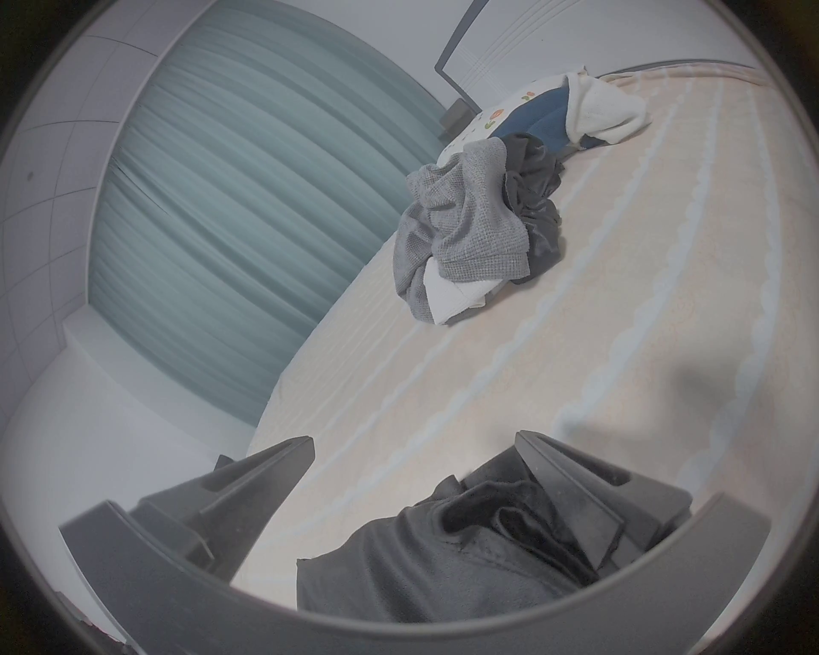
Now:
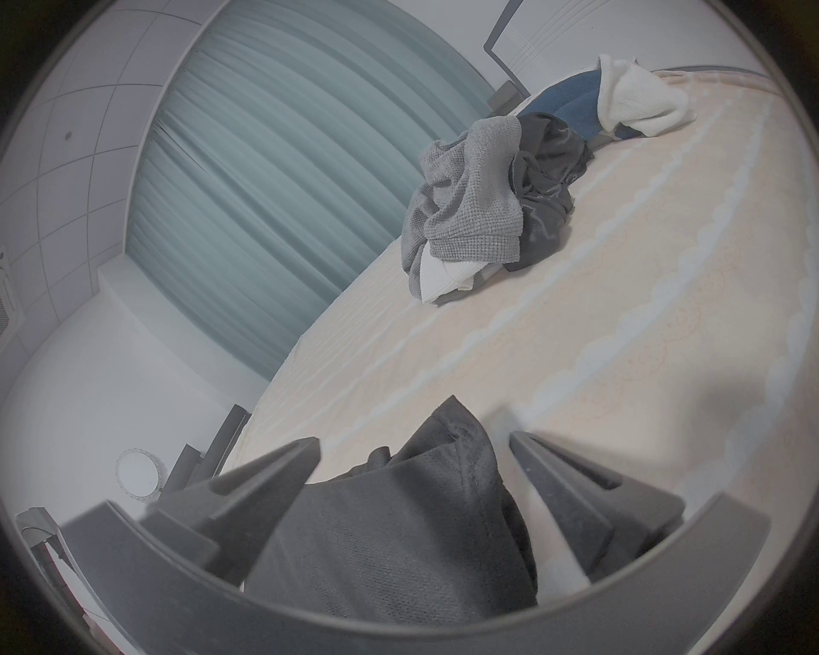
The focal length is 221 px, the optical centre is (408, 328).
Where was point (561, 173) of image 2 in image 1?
[540, 187]
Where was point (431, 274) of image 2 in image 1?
[444, 296]
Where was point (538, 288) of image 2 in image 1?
[552, 297]
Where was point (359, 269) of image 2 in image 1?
[334, 299]
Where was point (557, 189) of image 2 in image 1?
[543, 203]
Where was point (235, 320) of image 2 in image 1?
[208, 366]
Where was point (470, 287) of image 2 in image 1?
[483, 304]
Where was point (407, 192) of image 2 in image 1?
[373, 218]
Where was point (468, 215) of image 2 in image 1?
[483, 237]
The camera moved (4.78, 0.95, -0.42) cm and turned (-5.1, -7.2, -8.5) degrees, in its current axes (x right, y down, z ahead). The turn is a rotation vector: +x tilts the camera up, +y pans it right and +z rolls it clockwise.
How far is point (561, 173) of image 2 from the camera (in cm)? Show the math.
Match in image 1: (540, 187)
Lens distortion: too large to triangulate
Estimated depth ≈ 20.2 cm
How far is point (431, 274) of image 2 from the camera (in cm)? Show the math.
Match in image 1: (444, 296)
Lens distortion: small
Without the rotation = (444, 296) rotated by (5.1, 7.2, 8.5) degrees = (480, 282)
Shift in x = 480 − 431 = 49 px
Pixels from centre = 480 − 408 = 72 px
Depth = (focal length × move right − pixels from centre × move ahead) ÷ shift = (221 × 4.78 − 72 × (-0.42)) ÷ 49 = (1056.38 − (-30.24)) ÷ 49 = 1086.62 ÷ 49 = 22.2 cm
